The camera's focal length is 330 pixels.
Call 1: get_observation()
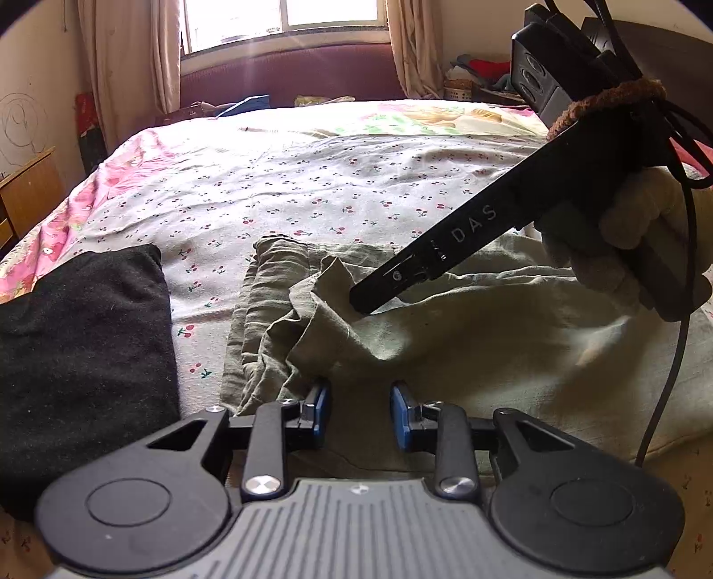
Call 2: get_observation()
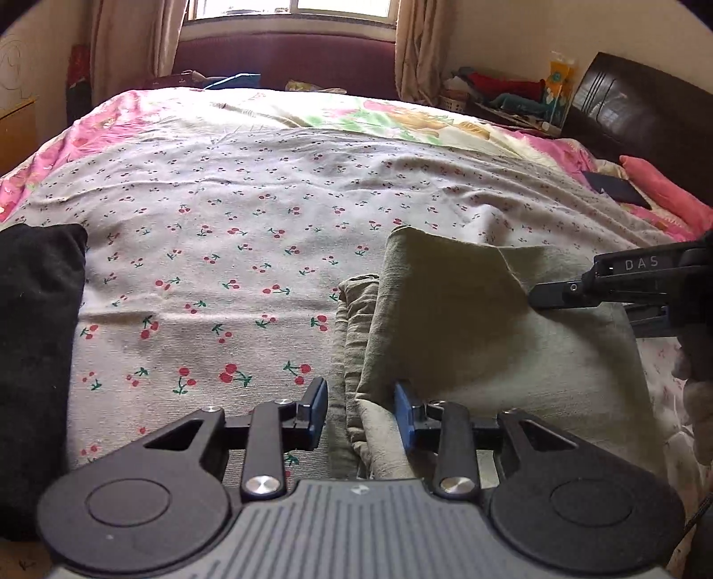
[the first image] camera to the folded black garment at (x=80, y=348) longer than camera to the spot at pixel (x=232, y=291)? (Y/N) N
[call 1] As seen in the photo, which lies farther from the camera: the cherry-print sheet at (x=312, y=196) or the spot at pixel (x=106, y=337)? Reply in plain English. The cherry-print sheet at (x=312, y=196).
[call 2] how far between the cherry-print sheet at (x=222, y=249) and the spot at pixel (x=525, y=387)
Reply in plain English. The distance is about 235 millimeters.
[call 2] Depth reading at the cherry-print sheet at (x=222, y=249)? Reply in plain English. Roughly 249 millimeters.
